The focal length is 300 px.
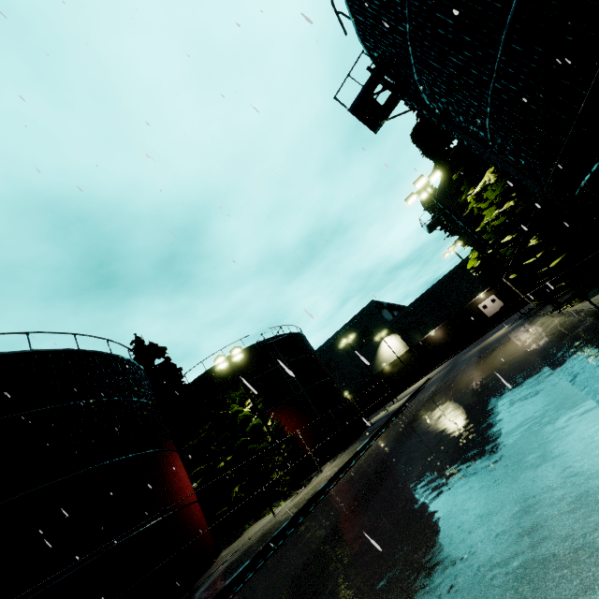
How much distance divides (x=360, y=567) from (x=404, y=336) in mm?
51838

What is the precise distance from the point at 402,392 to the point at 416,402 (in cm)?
3252

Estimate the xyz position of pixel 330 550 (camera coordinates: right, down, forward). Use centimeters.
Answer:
(65, 523, 624)

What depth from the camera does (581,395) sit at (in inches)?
201

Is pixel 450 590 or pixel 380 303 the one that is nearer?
pixel 450 590

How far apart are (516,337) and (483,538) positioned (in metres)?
18.8

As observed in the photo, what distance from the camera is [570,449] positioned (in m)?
3.87

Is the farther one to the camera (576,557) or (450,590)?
(450,590)

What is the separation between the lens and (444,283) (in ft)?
166

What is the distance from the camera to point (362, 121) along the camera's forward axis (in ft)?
42.7

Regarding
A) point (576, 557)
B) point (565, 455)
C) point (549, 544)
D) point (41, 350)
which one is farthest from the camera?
point (41, 350)

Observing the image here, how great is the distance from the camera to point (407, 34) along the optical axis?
28.6ft

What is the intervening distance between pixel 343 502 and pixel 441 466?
4347 mm

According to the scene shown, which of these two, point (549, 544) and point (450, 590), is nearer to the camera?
point (549, 544)

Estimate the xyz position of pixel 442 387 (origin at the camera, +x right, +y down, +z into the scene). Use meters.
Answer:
(9.55, 5.92, 20.05)

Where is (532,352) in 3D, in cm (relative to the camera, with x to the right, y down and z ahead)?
(864, 196, 1112)

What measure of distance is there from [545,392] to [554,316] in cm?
1102

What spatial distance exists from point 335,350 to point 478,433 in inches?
2126

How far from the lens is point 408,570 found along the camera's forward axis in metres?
3.81

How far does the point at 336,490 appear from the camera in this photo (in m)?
11.8

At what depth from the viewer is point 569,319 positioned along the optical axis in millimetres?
11352

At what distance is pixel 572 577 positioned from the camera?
2.32m

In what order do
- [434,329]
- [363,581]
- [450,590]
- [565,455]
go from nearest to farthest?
[450,590]
[565,455]
[363,581]
[434,329]
